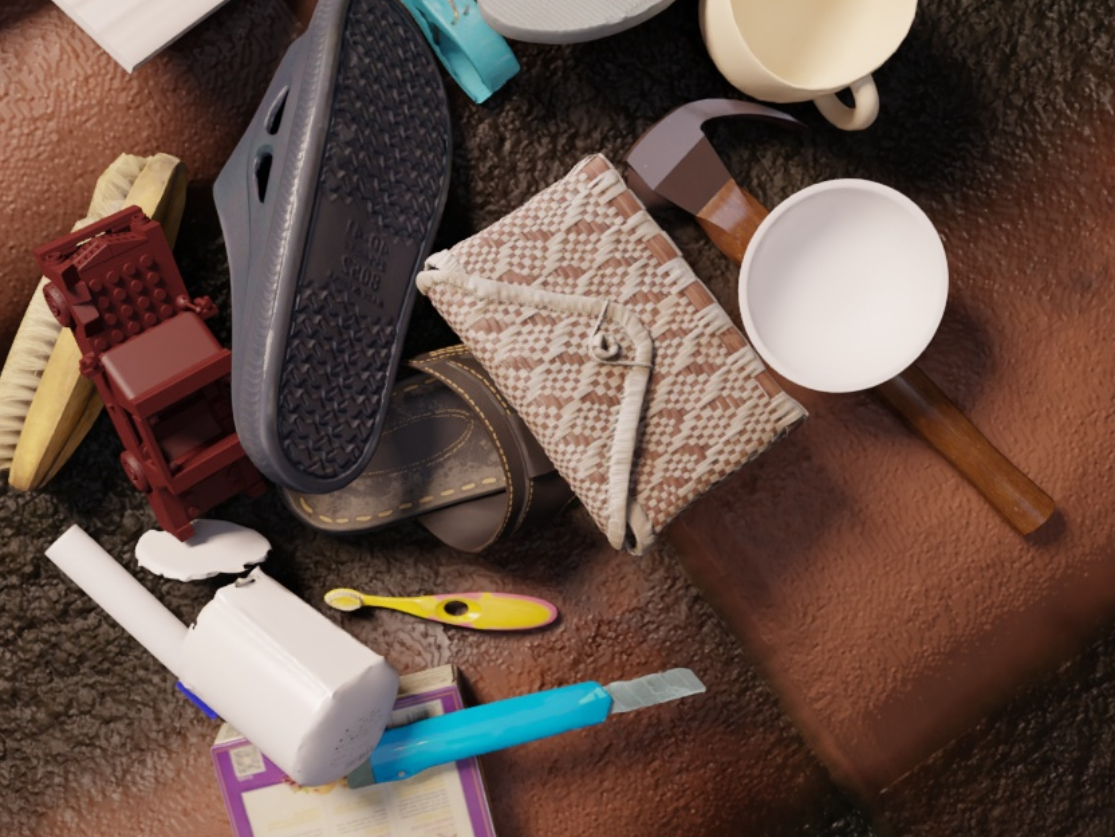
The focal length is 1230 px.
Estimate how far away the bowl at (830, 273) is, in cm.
65.9
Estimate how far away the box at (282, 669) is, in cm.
66.4
